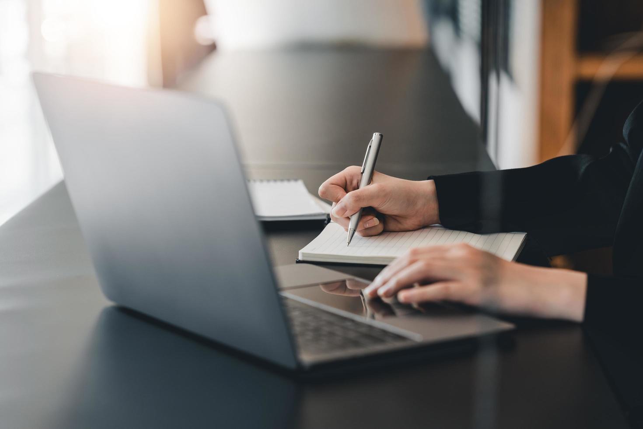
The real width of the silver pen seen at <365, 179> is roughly 10 millimetres.
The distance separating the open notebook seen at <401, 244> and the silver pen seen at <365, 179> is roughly 94 millimetres.
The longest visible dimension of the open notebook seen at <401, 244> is 197 millimetres.
